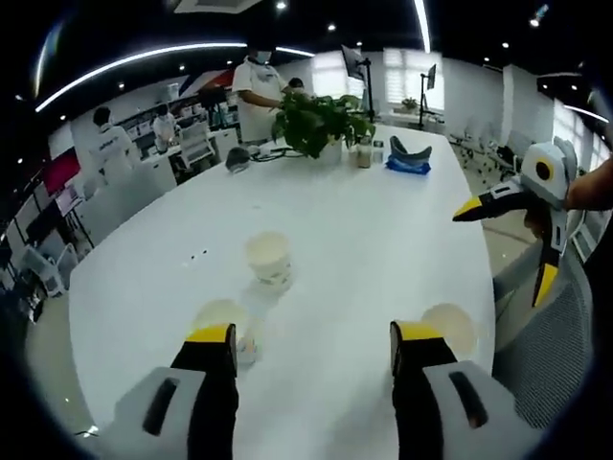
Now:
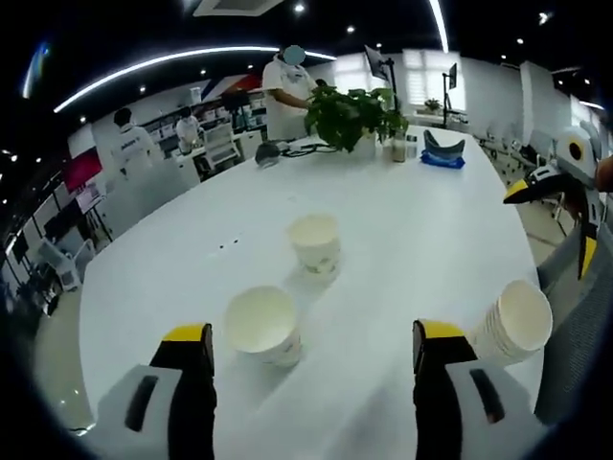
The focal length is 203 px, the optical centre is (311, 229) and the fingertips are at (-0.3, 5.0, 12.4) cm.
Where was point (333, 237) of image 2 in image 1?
[282, 255]
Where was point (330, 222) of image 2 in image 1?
[282, 240]
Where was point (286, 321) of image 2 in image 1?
[241, 329]
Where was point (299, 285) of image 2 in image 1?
[256, 295]
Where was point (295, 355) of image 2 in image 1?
[250, 355]
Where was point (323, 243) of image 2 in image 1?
[272, 262]
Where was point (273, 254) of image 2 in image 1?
[236, 265]
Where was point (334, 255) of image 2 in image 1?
[285, 270]
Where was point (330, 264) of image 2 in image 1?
[282, 277]
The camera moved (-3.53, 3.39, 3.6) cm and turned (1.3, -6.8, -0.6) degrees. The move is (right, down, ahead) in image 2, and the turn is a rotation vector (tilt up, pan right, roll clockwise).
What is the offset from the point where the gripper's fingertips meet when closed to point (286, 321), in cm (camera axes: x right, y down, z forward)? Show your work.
Match in image 1: (241, 329)
Lens distortion: too large to triangulate
Depth: about 16.0 cm
Right of the camera: about -2.1 cm
Down from the camera: about 7.9 cm
Offset = (right, down, depth) - fingertips = (-2.1, 7.9, 16.0) - (-0.3, 5.0, 12.4) = (-1.8, 2.9, 3.6) cm
Between the fingers? no
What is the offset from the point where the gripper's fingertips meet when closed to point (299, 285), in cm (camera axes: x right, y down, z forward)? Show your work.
Match in image 1: (256, 295)
Lens distortion: too large to triangulate
Depth: about 29.6 cm
Right of the camera: about -1.8 cm
Down from the camera: about 8.4 cm
Offset = (right, down, depth) - fingertips = (-1.8, 8.4, 29.6) - (-0.3, 5.0, 12.4) = (-1.5, 3.4, 17.2) cm
Between the fingers? no
